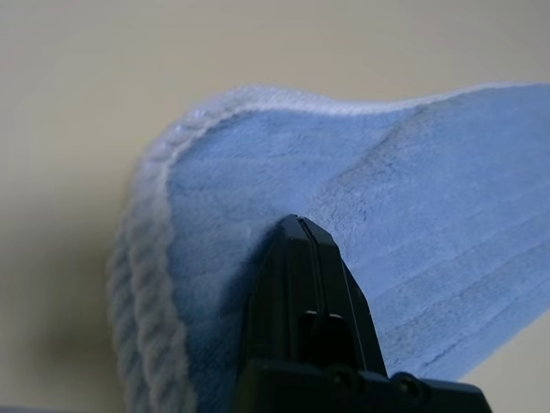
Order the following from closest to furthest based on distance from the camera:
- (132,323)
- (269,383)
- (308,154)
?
(269,383) < (132,323) < (308,154)

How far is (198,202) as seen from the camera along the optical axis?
0.388 ft

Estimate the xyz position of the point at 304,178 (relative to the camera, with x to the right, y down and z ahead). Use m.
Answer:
(0.012, -0.012, 0.136)

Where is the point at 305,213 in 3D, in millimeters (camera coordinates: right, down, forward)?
(12, 2, 133)

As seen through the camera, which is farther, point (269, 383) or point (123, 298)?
point (123, 298)

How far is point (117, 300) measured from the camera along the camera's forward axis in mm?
103

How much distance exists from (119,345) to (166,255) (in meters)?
0.029

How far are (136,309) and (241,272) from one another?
1.35 inches

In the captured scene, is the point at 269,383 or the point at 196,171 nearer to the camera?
the point at 269,383

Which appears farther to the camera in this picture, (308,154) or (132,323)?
(308,154)

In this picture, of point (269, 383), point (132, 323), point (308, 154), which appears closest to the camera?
point (269, 383)

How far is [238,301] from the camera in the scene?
11.1 centimetres

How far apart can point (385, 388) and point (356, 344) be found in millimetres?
15

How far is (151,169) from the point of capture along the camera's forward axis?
11.8cm

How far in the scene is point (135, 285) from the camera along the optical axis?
0.343 ft

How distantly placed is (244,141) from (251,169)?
0.038 feet

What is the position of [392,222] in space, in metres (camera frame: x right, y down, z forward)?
(0.052, 0.006, 0.150)

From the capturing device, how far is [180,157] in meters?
0.119

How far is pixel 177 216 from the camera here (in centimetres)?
11.4

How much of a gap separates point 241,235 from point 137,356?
0.159 feet

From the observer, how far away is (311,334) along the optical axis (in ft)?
0.264

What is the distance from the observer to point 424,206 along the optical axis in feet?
0.527

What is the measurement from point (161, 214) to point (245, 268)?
33 millimetres
